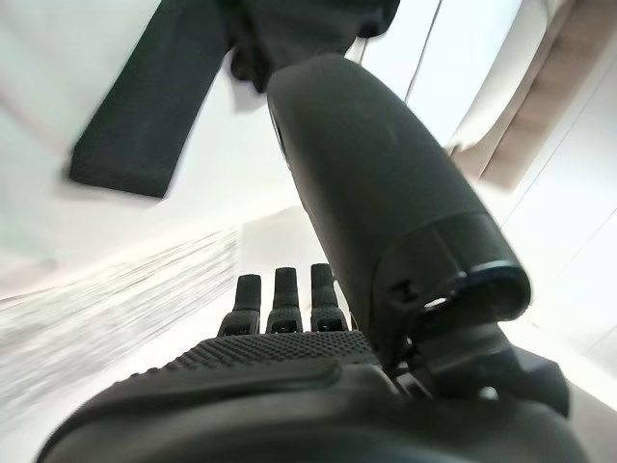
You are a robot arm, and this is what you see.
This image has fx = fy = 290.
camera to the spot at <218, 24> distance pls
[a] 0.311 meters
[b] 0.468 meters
a
